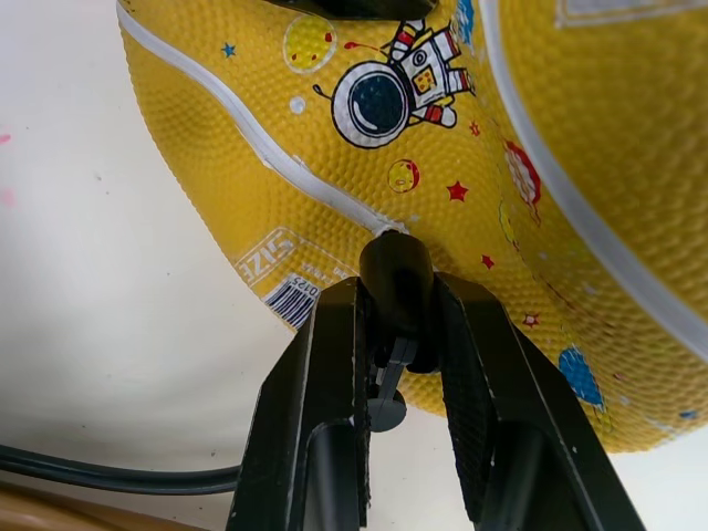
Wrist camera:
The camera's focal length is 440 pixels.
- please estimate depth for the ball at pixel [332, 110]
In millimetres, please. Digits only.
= 100
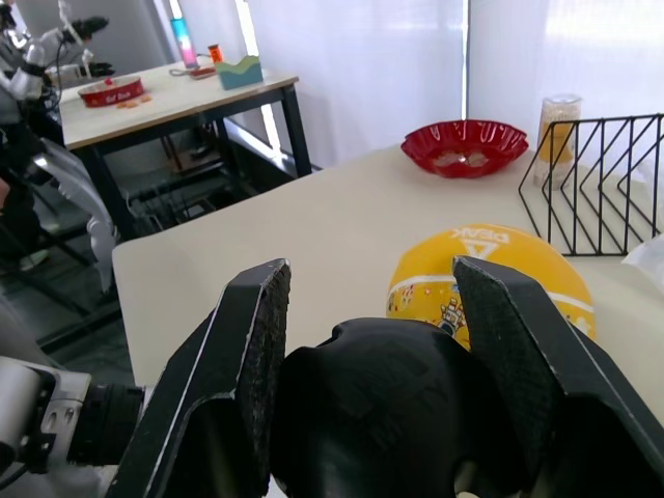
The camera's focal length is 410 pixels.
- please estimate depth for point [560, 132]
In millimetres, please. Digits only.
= 601
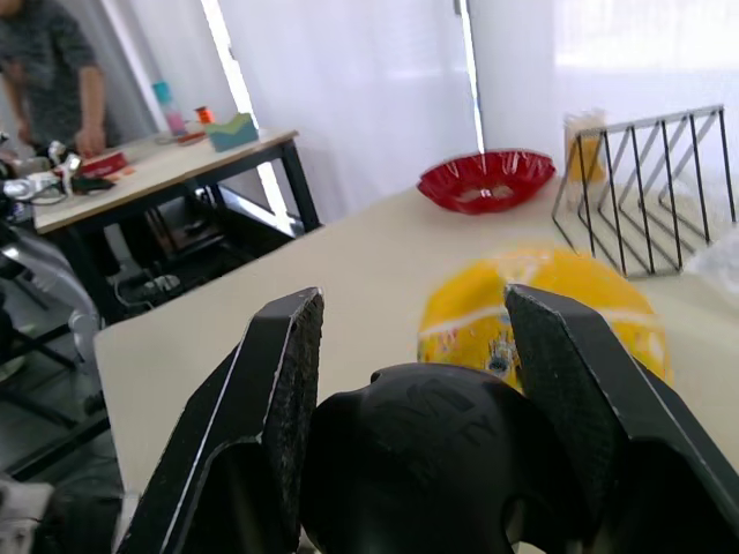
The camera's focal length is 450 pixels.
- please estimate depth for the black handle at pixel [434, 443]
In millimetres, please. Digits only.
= 68
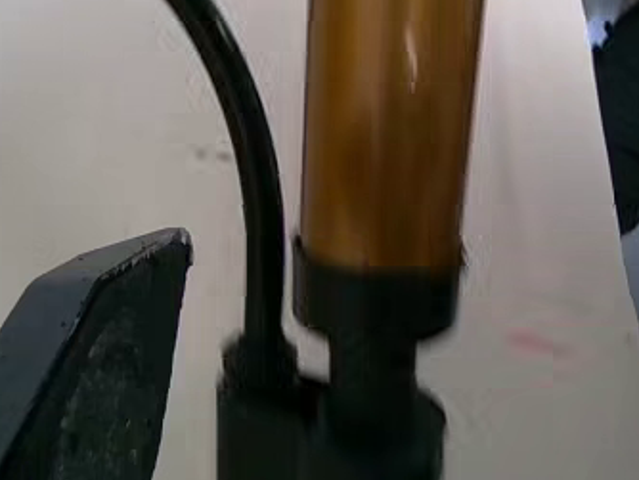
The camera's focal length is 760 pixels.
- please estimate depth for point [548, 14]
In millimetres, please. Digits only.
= 369
